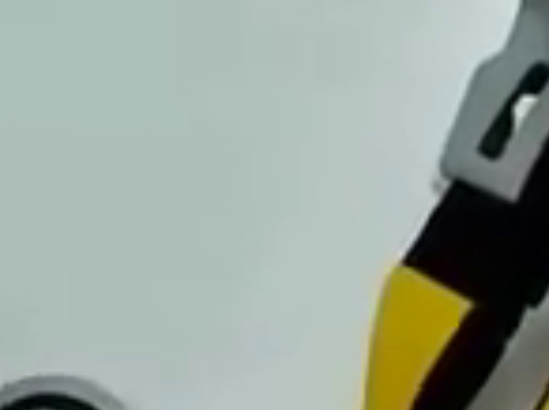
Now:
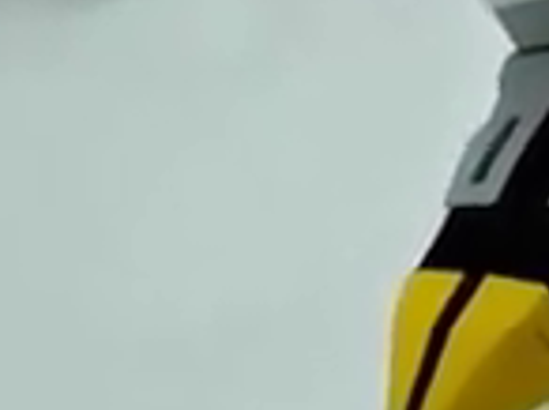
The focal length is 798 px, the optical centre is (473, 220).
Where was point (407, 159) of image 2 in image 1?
[370, 21]
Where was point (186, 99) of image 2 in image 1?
out of view
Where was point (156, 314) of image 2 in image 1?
[48, 163]
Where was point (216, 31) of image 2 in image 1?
out of view
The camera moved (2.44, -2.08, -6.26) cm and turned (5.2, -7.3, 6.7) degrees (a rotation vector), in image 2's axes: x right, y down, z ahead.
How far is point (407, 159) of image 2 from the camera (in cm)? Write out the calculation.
Same point in image 1: (370, 21)
Lens distortion: too large to triangulate
Depth ≈ 40.7 cm
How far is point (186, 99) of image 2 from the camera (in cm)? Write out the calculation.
Same point in image 1: out of view, so can't triangulate
Depth ≈ 46.7 cm
